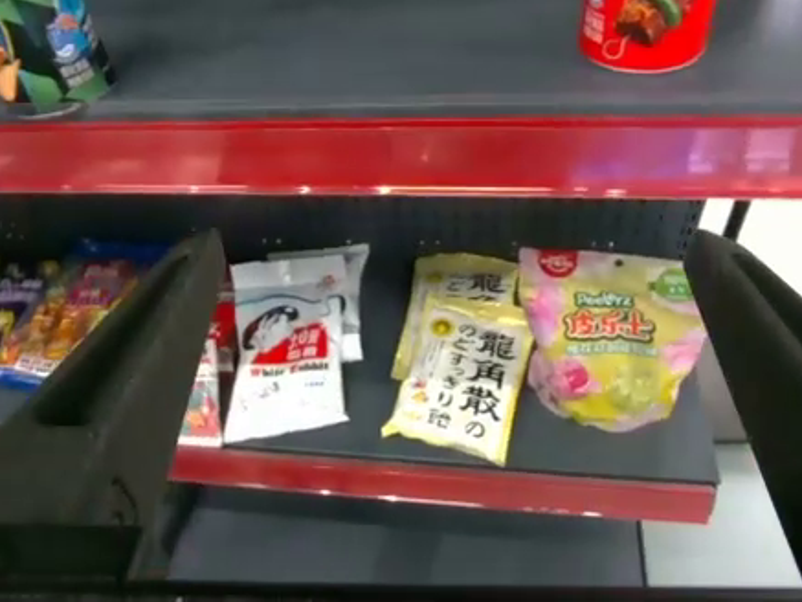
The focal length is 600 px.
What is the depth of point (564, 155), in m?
0.296
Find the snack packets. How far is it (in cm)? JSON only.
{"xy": [483, 355], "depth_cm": 68.0}
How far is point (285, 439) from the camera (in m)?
0.653
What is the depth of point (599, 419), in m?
0.619
